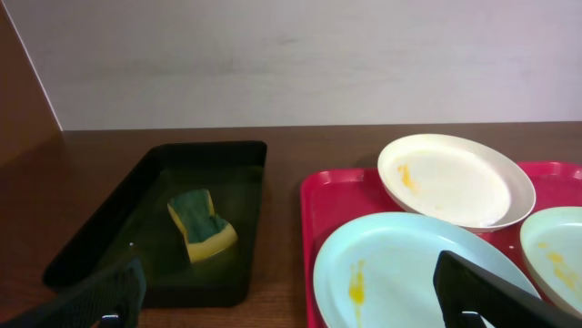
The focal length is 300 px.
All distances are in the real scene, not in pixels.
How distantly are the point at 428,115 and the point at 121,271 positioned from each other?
24.70 inches

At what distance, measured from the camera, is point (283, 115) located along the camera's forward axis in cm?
61.6

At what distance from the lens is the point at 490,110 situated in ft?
1.937

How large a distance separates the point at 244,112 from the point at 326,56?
0.199 meters

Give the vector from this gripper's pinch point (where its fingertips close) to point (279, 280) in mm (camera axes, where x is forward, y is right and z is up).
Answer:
(197, -11, -81)

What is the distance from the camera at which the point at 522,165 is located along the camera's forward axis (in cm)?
43.1

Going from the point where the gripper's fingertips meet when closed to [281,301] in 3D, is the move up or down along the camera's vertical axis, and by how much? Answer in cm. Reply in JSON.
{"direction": "down", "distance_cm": 9.2}

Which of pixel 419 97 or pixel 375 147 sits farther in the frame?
pixel 419 97

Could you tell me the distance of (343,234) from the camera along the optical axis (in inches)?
12.45

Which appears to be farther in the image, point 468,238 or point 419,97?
point 419,97

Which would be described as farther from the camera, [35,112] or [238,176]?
[35,112]

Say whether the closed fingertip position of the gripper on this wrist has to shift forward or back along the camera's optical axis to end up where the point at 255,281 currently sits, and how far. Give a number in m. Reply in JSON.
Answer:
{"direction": "forward", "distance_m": 0.197}

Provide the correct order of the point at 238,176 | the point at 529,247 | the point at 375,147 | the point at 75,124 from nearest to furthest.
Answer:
the point at 529,247
the point at 238,176
the point at 375,147
the point at 75,124

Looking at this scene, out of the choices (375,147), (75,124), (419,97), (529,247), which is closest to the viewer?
(529,247)

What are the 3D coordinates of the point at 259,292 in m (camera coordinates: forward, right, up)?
(0.281, -0.031, -0.121)

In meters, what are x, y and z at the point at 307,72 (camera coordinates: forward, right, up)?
(0.570, 0.031, 0.177)

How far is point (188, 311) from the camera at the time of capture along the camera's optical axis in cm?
26.7

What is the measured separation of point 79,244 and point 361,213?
0.316 metres

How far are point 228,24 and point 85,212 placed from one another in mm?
386

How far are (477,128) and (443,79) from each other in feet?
0.392

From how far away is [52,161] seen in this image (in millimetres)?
533

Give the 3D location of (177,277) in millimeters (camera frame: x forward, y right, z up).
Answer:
(298, -115, -114)

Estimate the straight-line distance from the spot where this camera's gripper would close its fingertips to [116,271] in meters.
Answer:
0.050

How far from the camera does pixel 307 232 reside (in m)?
0.339

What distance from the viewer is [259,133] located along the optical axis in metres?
0.601

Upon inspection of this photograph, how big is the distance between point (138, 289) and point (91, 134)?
2.197 feet

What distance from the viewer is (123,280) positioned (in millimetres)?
84
